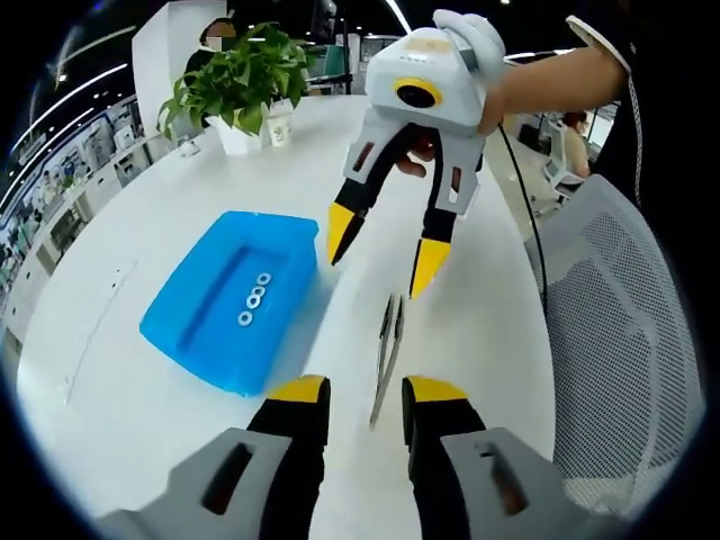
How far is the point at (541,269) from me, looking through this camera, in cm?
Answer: Approximately 28.0 centimetres
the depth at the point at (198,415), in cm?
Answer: Approximately 13.7 centimetres
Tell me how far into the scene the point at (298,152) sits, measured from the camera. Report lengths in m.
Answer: Approximately 0.484 metres
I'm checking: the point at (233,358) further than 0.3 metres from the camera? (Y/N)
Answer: N
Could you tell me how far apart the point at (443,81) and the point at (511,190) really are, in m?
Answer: Approximately 2.555 metres
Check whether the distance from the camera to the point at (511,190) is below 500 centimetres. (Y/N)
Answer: Y
